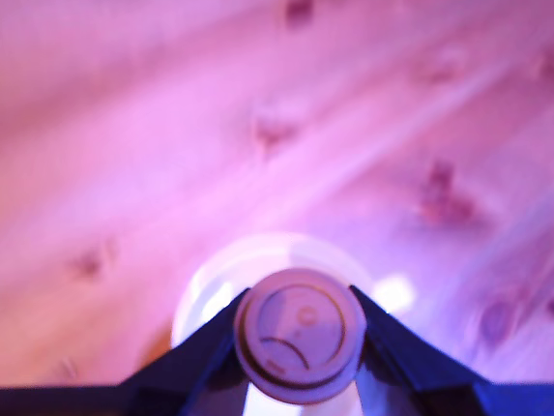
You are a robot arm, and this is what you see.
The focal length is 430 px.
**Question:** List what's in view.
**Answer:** Two dark gripper jaws, a small round object, a pale round shape and a knotty wooden surface are in view.

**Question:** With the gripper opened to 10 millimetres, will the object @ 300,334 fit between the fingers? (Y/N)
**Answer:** N

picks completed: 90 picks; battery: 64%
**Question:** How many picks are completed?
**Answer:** 90 picks are completed.

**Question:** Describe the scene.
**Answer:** A gripper with dark jaws holds a small round object with a raised rim. Behind it is a pale, round, blurry shape on a wooden surface with dark knots. Pink and purple light tints the whole view.

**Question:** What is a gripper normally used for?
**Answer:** It is used to grasp, hold and move objects.

